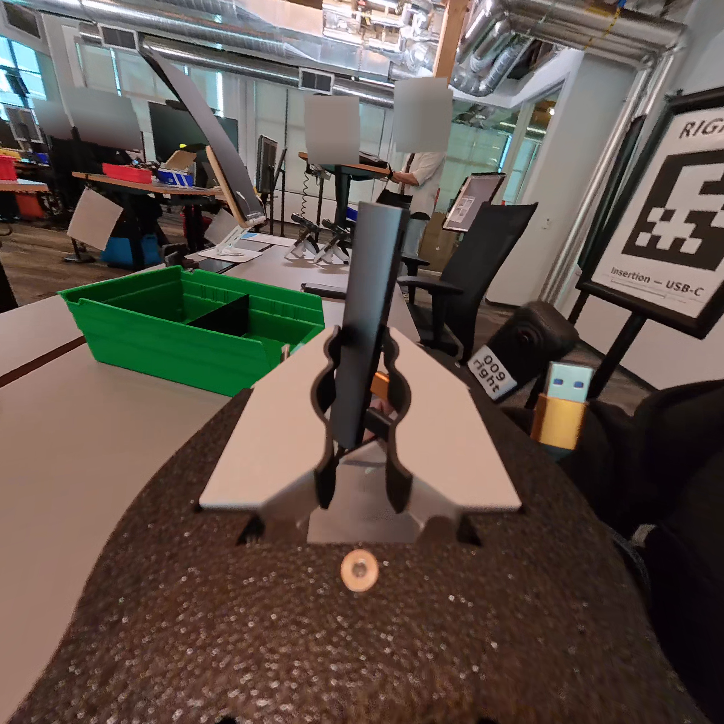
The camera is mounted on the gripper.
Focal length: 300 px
Input: in the picture how much farther away pixel x=577, y=204 is than pixel x=13, y=486
Measure in cm. Answer in JSON.
Output: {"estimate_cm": 316.9}
Input: Work out whether pixel x=161, y=358 or pixel x=262, y=248 is the more distant one. Answer in JSON.
Output: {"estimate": "pixel x=262, y=248"}
Input: is the camera less than 8cm away from pixel x=370, y=278
Answer in JSON.
Output: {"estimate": false}
Input: Which has the larger distance to the camera, pixel x=636, y=433 or pixel x=694, y=28? Answer in JSON.
Output: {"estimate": "pixel x=694, y=28"}
Input: Give the 3D distance separating pixel x=577, y=204 and pixel x=13, y=486. Measure in cm. Answer in JSON.
Output: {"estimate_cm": 459.6}
